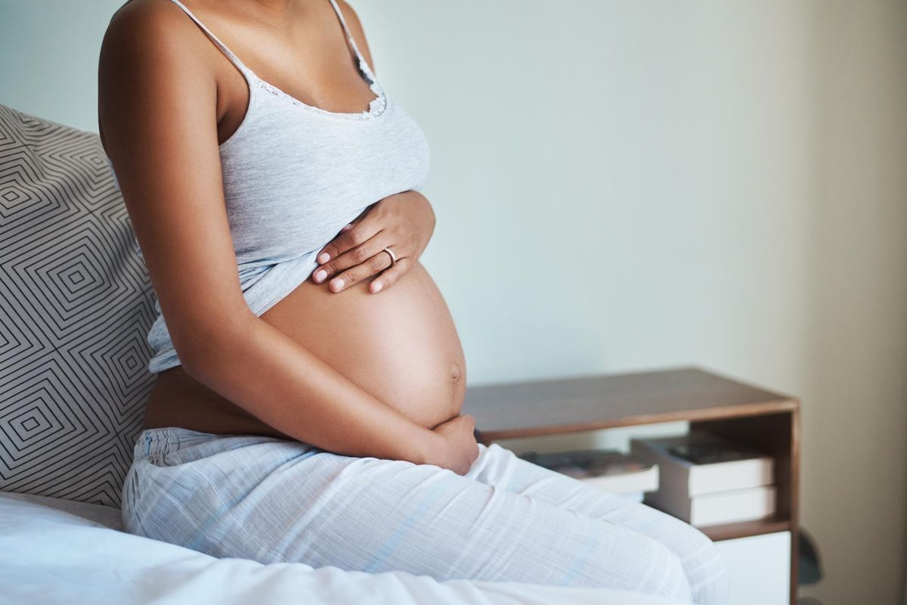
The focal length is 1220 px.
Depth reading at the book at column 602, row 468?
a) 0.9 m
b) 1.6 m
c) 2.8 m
b
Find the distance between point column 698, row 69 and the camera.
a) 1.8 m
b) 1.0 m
a
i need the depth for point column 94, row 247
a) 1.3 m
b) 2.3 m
a
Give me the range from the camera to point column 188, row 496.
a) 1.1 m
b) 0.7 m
a
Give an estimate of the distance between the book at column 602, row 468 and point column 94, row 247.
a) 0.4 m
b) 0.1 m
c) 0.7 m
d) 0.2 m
c
